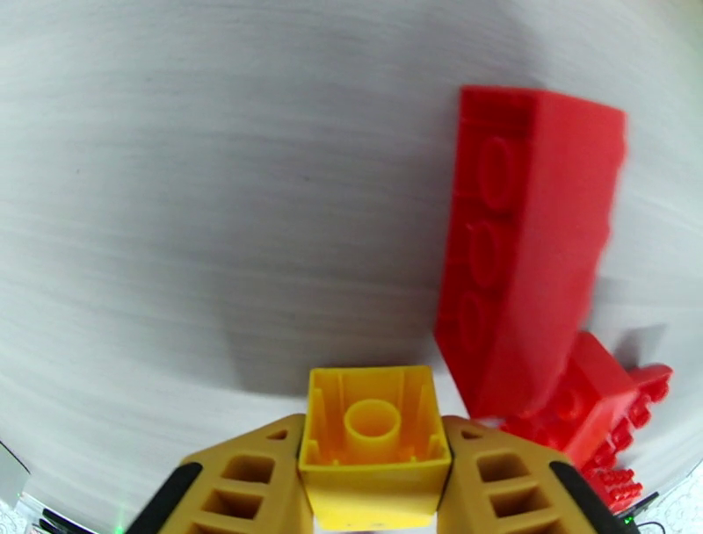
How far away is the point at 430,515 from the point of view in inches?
2.95

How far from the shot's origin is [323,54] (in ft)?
0.21

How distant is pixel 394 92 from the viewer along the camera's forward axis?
6.8cm

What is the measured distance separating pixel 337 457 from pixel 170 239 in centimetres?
6.7

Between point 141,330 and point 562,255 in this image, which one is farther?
point 141,330

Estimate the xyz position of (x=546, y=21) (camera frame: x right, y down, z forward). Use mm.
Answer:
(42, -55, 63)

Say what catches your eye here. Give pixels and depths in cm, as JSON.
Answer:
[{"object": "small yellow lego", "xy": [372, 439], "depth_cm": 7.5}]

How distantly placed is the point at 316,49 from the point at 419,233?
4.5 centimetres

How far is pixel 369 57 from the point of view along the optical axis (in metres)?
0.07

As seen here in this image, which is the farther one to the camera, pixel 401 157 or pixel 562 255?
pixel 401 157

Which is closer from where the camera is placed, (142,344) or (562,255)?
(562,255)

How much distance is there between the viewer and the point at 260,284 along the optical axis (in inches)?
3.27

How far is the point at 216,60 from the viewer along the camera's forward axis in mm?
61

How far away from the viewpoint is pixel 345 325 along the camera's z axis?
9.1 centimetres

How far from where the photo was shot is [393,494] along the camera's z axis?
0.228 feet

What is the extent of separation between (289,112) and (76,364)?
104 millimetres

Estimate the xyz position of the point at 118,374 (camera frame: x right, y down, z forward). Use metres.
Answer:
(-0.077, 0.036, 0.091)
